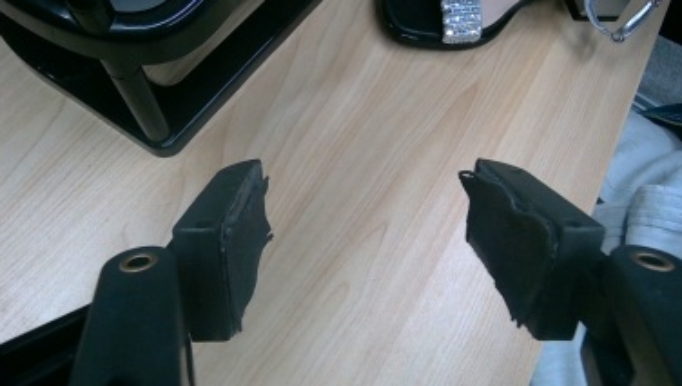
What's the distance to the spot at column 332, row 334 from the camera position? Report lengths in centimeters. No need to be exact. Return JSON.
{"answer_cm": 23}
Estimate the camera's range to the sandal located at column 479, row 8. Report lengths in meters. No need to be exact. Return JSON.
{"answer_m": 0.31}
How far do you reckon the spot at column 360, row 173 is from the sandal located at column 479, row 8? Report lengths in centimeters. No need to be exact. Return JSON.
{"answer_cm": 16}
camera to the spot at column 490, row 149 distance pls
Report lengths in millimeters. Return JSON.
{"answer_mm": 297}
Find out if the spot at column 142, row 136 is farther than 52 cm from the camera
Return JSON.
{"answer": false}
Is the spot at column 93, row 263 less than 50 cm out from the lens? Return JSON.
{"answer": true}
